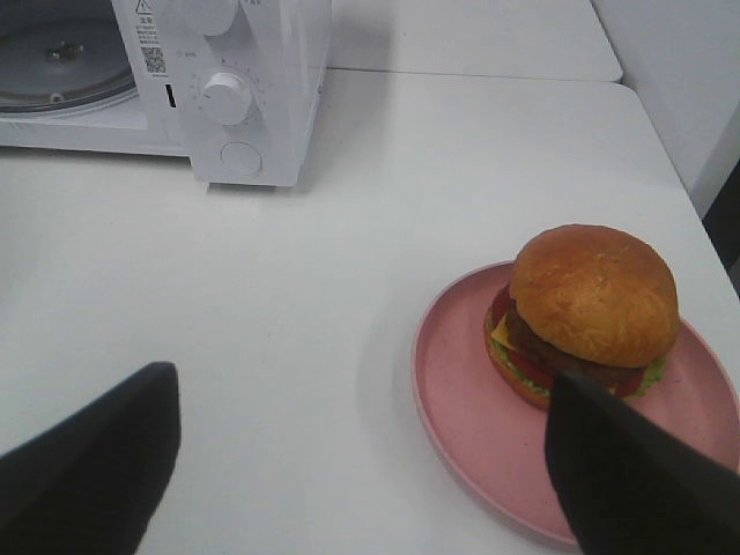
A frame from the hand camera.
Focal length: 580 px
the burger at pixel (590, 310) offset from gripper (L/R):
12.7 cm right
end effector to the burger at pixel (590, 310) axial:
18.9 cm
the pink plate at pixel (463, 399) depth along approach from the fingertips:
21.7 cm
